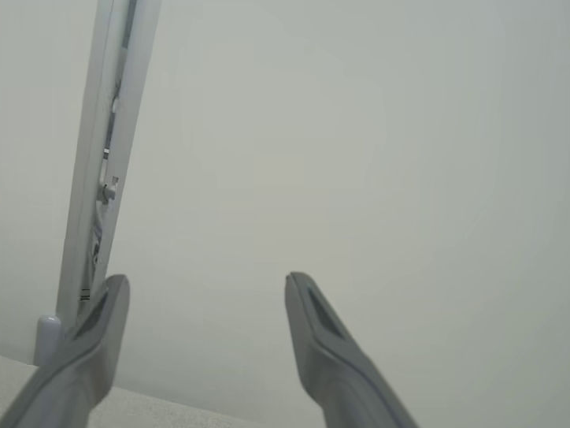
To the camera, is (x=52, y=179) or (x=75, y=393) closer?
(x=75, y=393)

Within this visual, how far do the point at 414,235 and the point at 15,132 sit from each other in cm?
58.0

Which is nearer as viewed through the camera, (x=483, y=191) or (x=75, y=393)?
(x=75, y=393)

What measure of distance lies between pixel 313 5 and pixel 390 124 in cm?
17.9

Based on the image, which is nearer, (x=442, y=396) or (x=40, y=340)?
(x=40, y=340)

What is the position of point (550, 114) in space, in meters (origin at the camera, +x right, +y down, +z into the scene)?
(0.339, -0.126, 0.589)

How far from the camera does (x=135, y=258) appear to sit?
0.550m

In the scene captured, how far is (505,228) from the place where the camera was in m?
0.615

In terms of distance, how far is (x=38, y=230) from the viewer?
1.693 feet

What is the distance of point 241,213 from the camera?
0.558 meters

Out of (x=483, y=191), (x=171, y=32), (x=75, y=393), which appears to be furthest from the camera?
(x=483, y=191)

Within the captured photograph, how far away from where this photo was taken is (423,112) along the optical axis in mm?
564

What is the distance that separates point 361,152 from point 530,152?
0.734ft

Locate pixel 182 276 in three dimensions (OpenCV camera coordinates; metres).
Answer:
(-0.154, 0.093, 0.566)

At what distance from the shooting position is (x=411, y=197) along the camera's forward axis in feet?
1.924

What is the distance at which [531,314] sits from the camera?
0.652 meters

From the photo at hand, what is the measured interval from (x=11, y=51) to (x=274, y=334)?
547mm

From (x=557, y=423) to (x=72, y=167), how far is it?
885 mm

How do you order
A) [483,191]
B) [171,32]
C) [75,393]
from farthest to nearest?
[483,191]
[171,32]
[75,393]

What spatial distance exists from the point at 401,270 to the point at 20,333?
1.981 feet

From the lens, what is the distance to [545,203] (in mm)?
615

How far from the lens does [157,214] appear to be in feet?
1.775

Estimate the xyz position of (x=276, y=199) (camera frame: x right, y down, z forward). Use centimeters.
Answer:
(-1.4, -2.0, 56.0)
